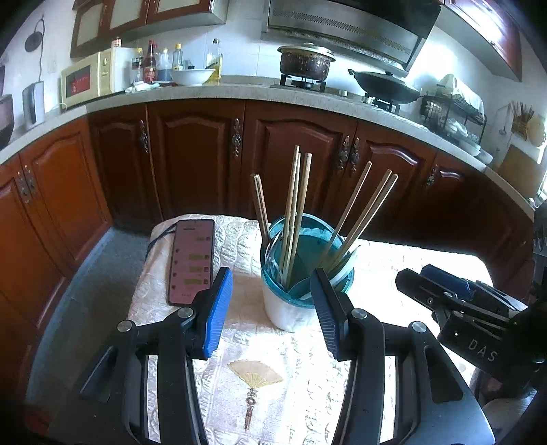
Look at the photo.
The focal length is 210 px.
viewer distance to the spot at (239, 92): 591 millimetres
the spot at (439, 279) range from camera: 144 millimetres
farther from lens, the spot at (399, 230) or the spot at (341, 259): the spot at (399, 230)
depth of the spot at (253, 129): 690 millimetres
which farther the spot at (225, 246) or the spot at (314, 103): the spot at (314, 103)
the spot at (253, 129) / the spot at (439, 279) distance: 701 millimetres
